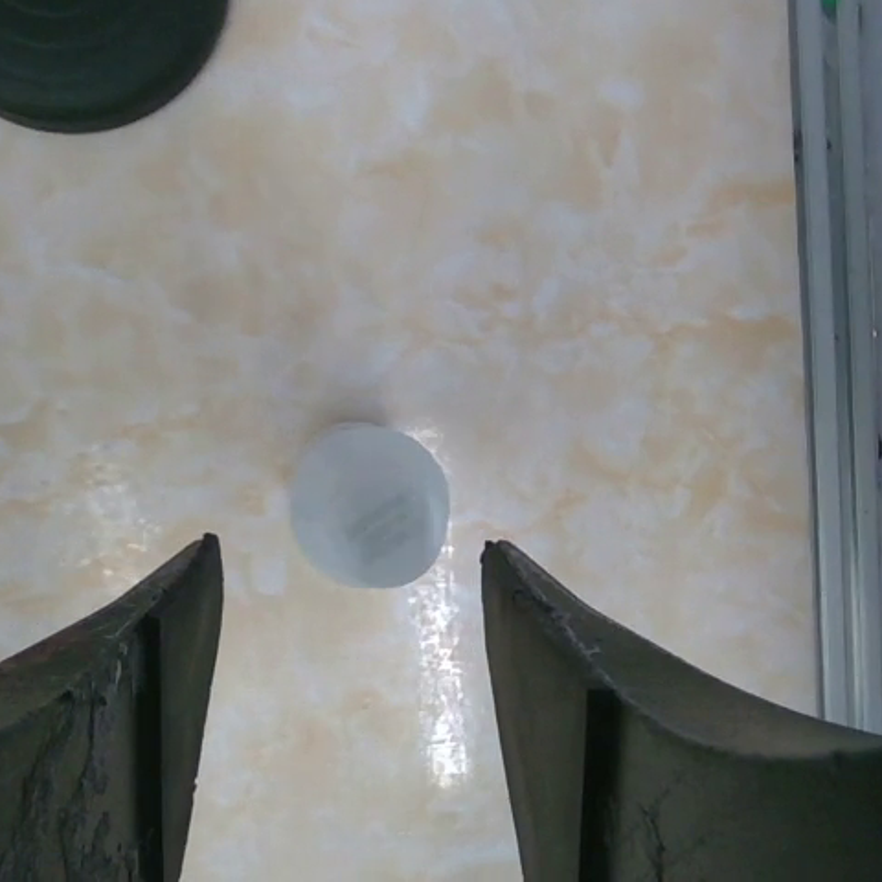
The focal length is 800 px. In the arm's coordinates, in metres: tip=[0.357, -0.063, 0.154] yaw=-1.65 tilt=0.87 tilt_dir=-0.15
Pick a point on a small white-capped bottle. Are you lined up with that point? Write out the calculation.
Small white-capped bottle: at (370, 504)
Going straight down, the gripper lands at: (338, 532)
Offset right in the image ≈ 0.008 m
Offset up in the image ≈ 0.007 m
Image right, in the arm's axes = (cos(yaw), sin(yaw)) = (cos(-1.65), sin(-1.65)) = (-0.079, -0.997)
Image up, in the arm's axes = (-sin(yaw), cos(yaw)) = (0.997, -0.079)
Move = offset right × image right + offset up × image up = 0.008 × (-0.079, -0.997) + 0.007 × (0.997, -0.079) = (0.006, -0.009) m
Target = tip + move = (0.357, -0.063) + (0.006, -0.009) = (0.363, -0.072) m
Distance to move = √(0.006² + (-0.009)²) = 0.011 m
Lined up (within 0.02 m)? 0.011 < 0.02, so yes
